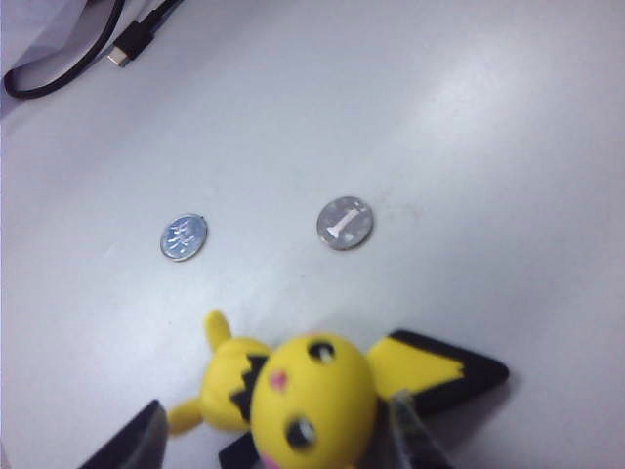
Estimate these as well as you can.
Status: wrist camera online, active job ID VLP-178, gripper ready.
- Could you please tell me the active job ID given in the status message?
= VLP-178
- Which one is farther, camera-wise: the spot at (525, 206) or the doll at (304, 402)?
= spot at (525, 206)
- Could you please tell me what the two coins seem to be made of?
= Silver-coloured metal
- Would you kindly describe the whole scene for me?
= A yellow toy character with black markings and pink cheeks lies on a pale grey surface, near the gripper's blurry fingers. Two silver-coloured coins rest beyond it, and a black cable with a metal plug is in the upper left corner.
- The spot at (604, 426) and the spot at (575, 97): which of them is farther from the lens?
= spot at (575, 97)
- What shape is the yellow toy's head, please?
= The toy's head is round, like a ball.
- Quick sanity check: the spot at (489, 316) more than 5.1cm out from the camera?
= Yes
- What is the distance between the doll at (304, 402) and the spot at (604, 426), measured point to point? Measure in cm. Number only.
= 6.9
